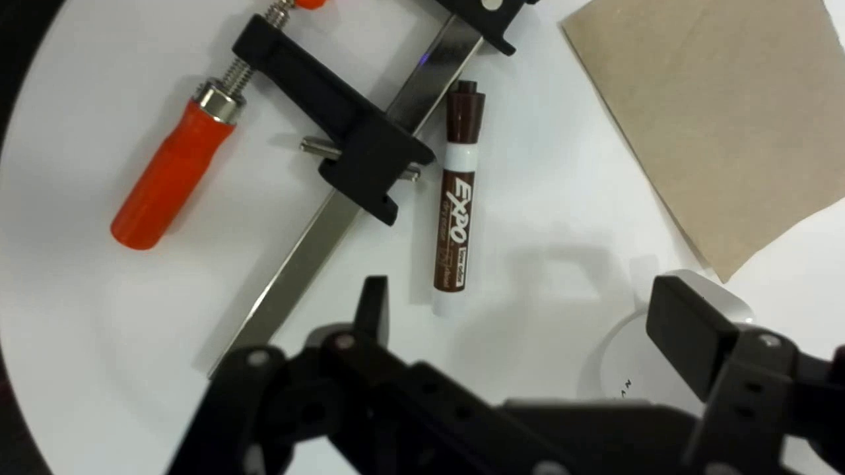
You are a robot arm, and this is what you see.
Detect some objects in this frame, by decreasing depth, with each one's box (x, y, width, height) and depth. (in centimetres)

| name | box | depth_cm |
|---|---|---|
| brown paper sheet | [563, 0, 282, 281] | 23.7 |
| brown Expo marker | [432, 80, 53, 237] | 21.5 |
| bar clamp | [232, 0, 305, 225] | 21.2 |

